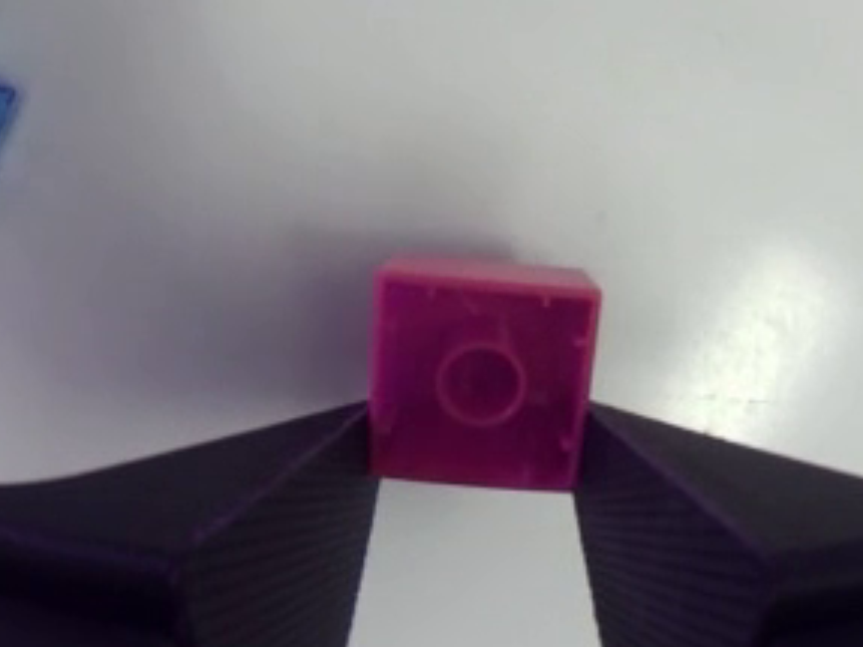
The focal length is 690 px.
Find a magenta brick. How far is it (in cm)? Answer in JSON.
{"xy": [488, 326], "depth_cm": 9.1}
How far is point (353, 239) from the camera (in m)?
0.126
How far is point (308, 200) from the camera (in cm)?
12.5
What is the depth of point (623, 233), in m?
0.128
